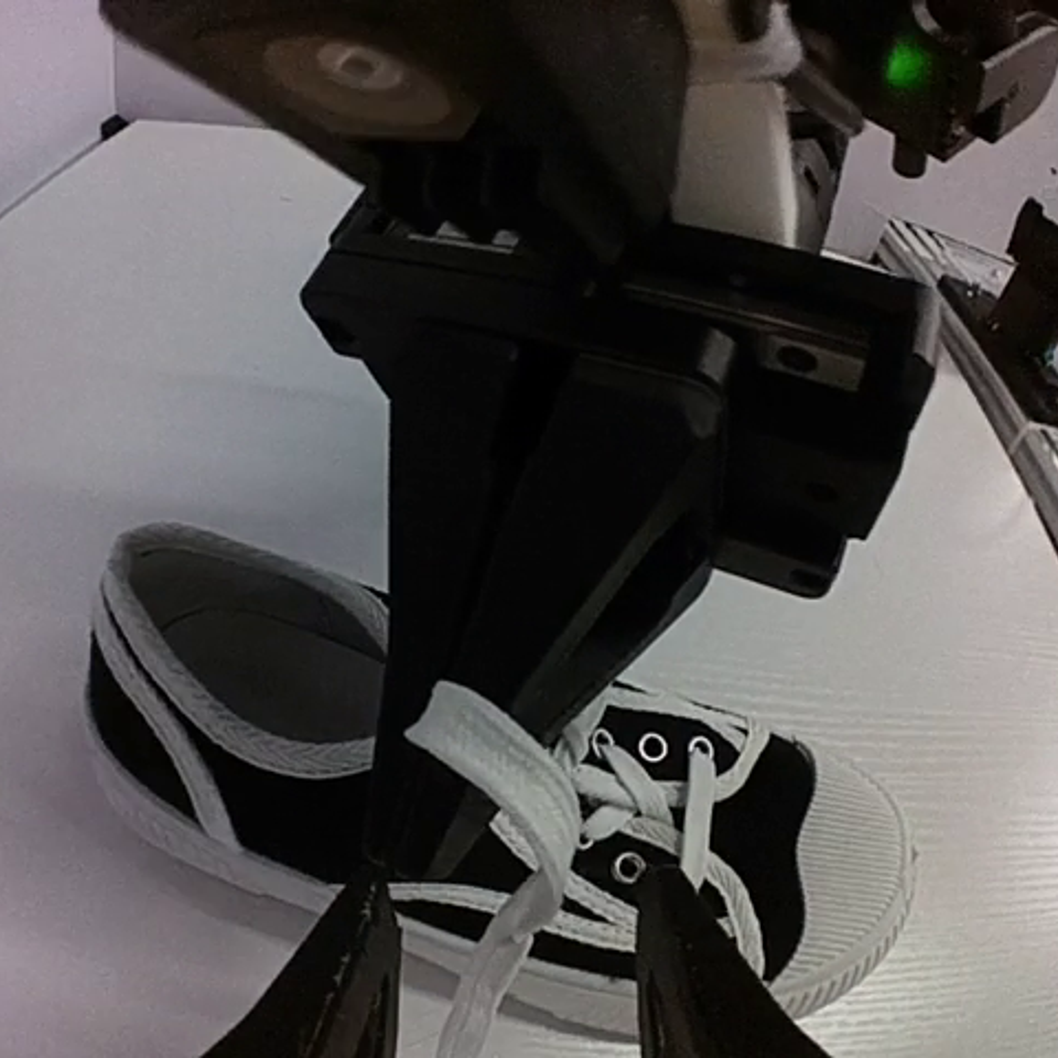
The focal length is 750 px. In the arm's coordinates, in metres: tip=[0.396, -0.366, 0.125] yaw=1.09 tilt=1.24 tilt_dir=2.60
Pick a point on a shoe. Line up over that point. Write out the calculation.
Shoe: at (239, 655)
Where the gripper would land: (449, 1013)
Gap right in the image ≈ -0.068 m
Gap up in the image ≈ 0.082 m
Image right, in the arm's axes = (cos(yaw), sin(yaw)) = (cos(1.09), sin(1.09)) = (0.462, 0.887)
Image up, in the arm's axes = (-sin(yaw), cos(yaw)) = (-0.887, 0.462)
Move = gap right × image right + gap up × image up = -0.068 × (0.462, 0.887) + 0.082 × (-0.887, 0.462) = (-0.104, -0.022) m
Target = tip + move = (0.396, -0.366) + (-0.104, -0.022) = (0.292, -0.388) m
Length of the move = √((-0.104)² + (-0.022)²) = 0.106 m
Lined up already (within 0.02 m)? 0.106 ≥ 0.02, so no
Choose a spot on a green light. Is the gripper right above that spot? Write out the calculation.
Green light: at (909, 65)
Where the gripper would land: (449, 1013)
Gap right in the image ≈ 0.077 m
Gap up in the image ≈ 0.147 m
Image right, in the arm's axes = (cos(yaw), sin(yaw)) = (cos(1.09), sin(1.09)) = (0.462, 0.887)
Image up, in the arm's axes = (-sin(yaw), cos(yaw)) = (-0.887, 0.462)
Move = gap right × image right + gap up × image up = 0.077 × (0.462, 0.887) + 0.147 × (-0.887, 0.462) = (-0.095, 0.136) m
Target = tip + move = (0.396, -0.366) + (-0.095, 0.136) = (0.301, -0.230) m
Length of the move = √((-0.095)² + 0.136²) = 0.166 m
Lined up (within 0.02 m)? 0.166 ≥ 0.02, so no
